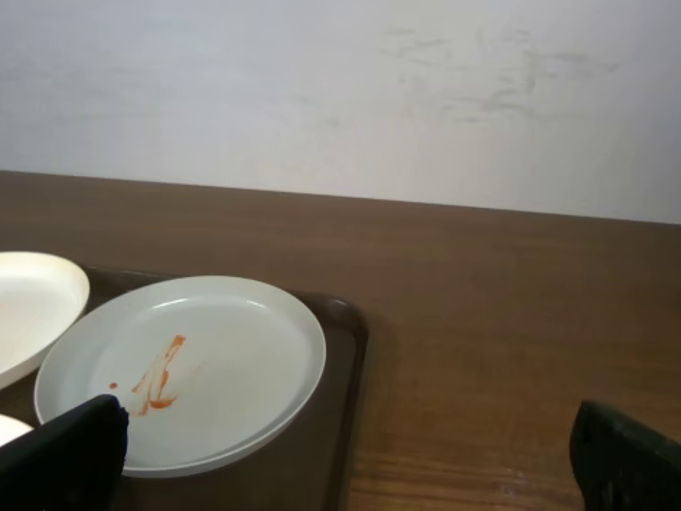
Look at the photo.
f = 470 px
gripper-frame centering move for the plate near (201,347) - left by 4.4 inches / down by 5.6 inches
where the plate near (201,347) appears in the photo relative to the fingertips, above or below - above
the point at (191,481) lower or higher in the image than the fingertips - lower
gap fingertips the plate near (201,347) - 11.2 inches
